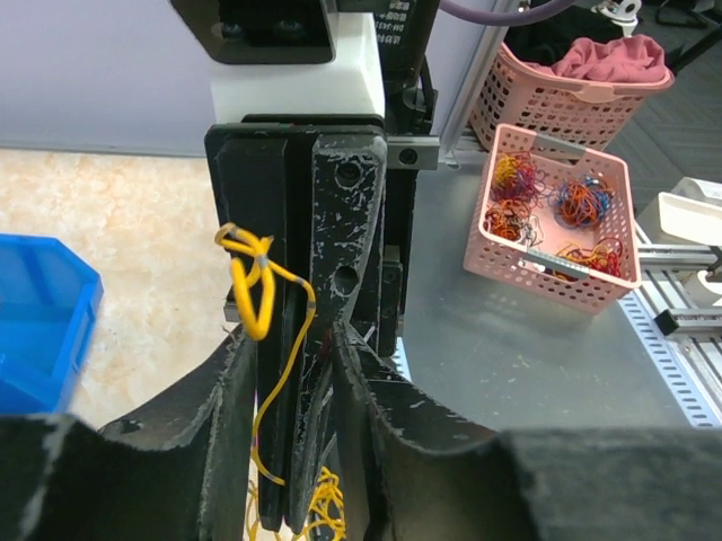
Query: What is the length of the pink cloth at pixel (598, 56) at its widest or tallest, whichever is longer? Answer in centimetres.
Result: 17.6 cm
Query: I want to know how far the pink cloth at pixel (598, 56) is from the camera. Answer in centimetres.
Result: 82.5 cm
